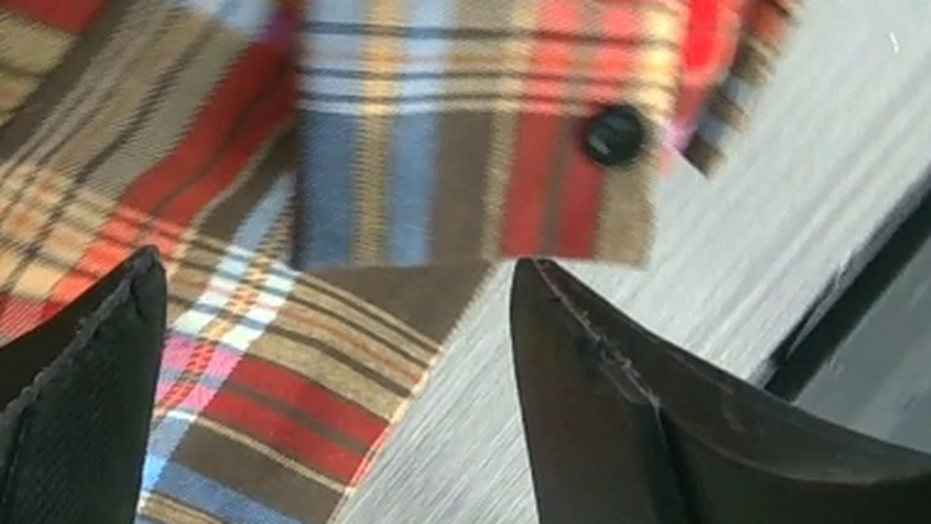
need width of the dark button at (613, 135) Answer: ~1.2 centimeters
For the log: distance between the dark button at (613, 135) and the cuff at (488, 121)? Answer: ~2.3 centimeters
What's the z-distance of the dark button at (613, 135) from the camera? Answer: ~17.5 centimeters
